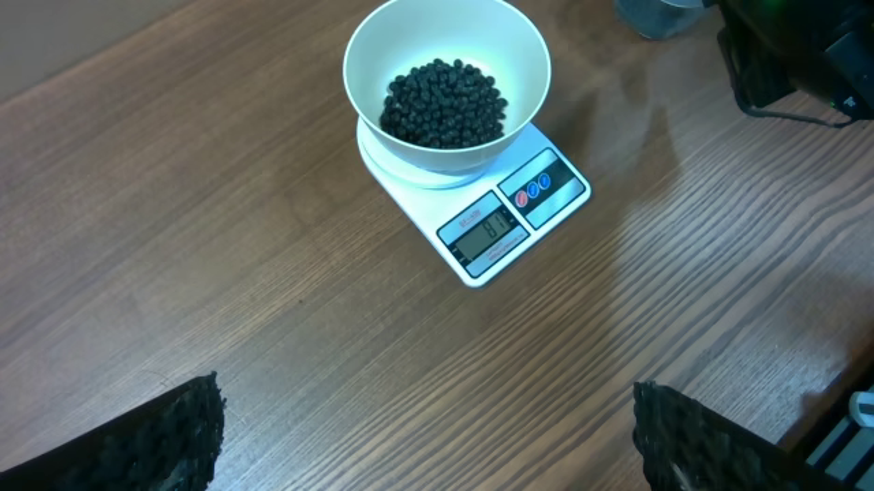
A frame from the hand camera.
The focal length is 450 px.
<question>Compute the depth of the small white scale seen at (484, 213) in camera coordinates.
[A] 39.8 cm
[B] 21.6 cm</question>
<answer>A</answer>
<question>What lateral and vertical jog brings the TCP onto the line toward the white bowl seen at (414, 32)?
[A] 2.1 cm to the left; 7.1 cm down
[B] 2.1 cm to the right; 7.1 cm up
[C] 2.1 cm to the right; 7.1 cm down
[D] 2.1 cm to the left; 7.1 cm up</question>
<answer>D</answer>
<question>I'm aiming for the small white scale seen at (484, 213): left or right from here?
[A] right
[B] left</question>
<answer>A</answer>
<question>Distance the end effector must still advance to draw level with the white bowl seen at (414, 32)?
[A] 23.0 cm
[B] 14.1 cm
[C] 37.4 cm
[D] 8.6 cm</question>
<answer>C</answer>
